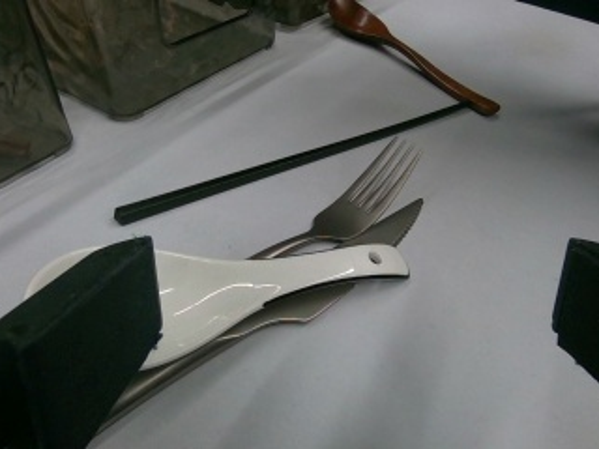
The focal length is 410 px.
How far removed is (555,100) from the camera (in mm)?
307

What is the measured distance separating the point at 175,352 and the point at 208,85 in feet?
0.62

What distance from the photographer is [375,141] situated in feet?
0.79

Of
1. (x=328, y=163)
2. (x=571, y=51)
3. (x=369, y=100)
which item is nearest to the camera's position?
(x=328, y=163)

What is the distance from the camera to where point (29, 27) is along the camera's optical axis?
16.7 centimetres

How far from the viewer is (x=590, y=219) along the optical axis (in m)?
0.21

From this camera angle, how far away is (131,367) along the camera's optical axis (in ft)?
0.25

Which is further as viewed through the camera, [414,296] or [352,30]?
[352,30]

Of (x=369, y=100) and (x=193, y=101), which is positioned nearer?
(x=193, y=101)

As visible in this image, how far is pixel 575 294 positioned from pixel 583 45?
0.45 m

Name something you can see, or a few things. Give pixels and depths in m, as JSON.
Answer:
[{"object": "metal fork", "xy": [364, 201], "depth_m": 0.202}, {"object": "brown wooden spoon", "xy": [410, 58], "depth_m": 0.313}, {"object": "knife", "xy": [386, 227], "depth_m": 0.191}, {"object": "white ceramic spoon", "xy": [233, 289], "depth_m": 0.141}]

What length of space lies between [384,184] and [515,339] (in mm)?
98

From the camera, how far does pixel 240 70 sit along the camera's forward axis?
0.924 ft

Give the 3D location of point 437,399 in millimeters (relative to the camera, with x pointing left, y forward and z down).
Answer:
(-48, 138, 61)

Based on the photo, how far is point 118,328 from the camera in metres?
0.07

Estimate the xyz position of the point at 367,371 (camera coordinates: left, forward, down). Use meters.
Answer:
(-0.025, 0.143, 0.052)

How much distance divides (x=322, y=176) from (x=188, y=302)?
0.11 metres

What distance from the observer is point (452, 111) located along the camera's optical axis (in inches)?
10.82
